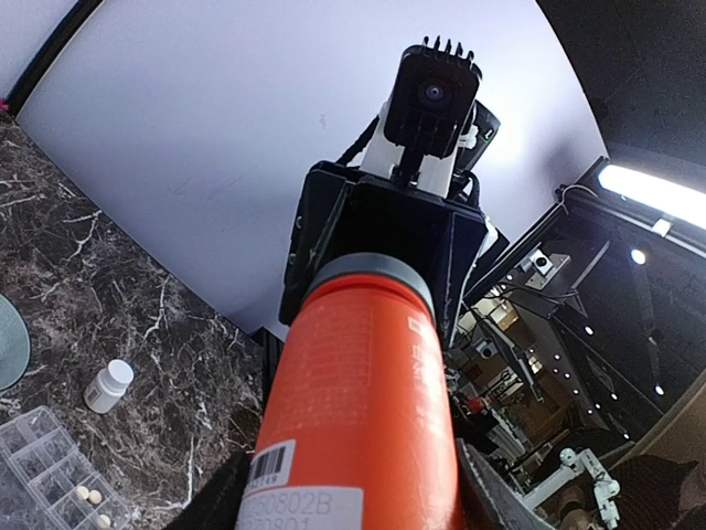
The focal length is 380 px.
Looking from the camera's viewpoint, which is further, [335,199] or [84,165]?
[84,165]

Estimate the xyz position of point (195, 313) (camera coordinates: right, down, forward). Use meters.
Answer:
(-0.258, 0.080, 0.626)

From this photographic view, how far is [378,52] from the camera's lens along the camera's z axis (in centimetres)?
62.8

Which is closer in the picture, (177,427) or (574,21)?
(177,427)

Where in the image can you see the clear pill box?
[40, 465]

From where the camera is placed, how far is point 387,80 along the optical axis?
2.143 feet

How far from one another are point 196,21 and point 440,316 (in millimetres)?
687

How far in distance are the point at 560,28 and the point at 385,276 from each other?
294.2cm

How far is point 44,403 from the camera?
0.873ft

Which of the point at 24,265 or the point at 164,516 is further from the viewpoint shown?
the point at 24,265

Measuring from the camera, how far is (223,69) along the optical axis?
0.596 metres

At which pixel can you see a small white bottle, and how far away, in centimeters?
(108, 387), 30.4 centimeters

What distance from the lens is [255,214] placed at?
2.337 feet

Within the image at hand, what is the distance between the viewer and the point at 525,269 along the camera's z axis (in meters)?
0.859

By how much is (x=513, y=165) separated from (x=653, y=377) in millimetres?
4697

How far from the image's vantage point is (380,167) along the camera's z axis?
19.8cm

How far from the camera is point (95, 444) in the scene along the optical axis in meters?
0.285

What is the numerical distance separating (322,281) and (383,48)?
65.2cm

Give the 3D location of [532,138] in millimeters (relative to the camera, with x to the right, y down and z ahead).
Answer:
(420, -285, 740)
